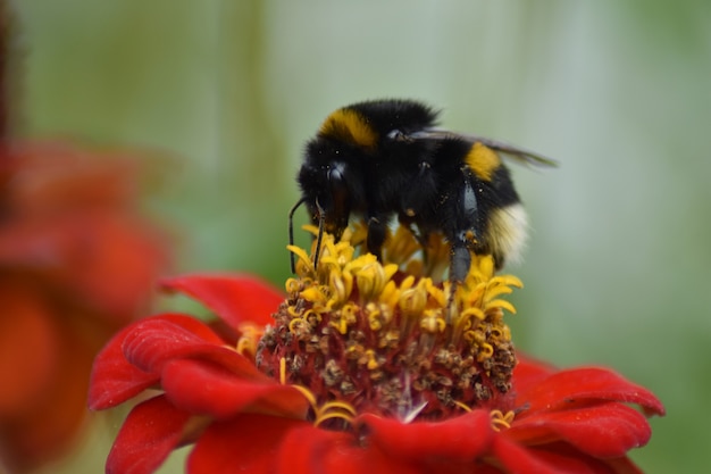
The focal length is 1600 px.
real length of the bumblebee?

about 17 mm

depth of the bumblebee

about 124 mm

